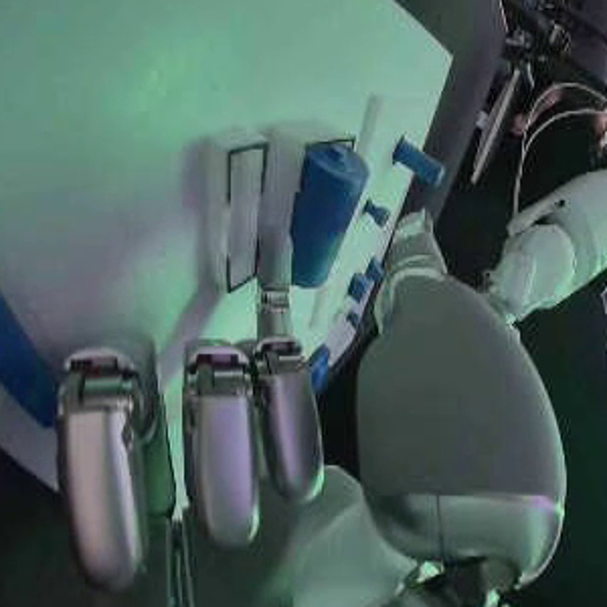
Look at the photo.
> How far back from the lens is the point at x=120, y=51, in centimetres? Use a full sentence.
From where the picture was taken, the point at x=120, y=51 is about 5.3 cm away.
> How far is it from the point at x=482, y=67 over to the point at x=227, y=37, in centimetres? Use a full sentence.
The 3D distance between the point at x=482, y=67 and the point at x=227, y=37 comes to 48.9 cm.
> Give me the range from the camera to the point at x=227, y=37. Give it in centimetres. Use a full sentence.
The point at x=227, y=37 sits 7.4 cm from the camera.
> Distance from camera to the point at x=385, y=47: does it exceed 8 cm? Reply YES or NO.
YES
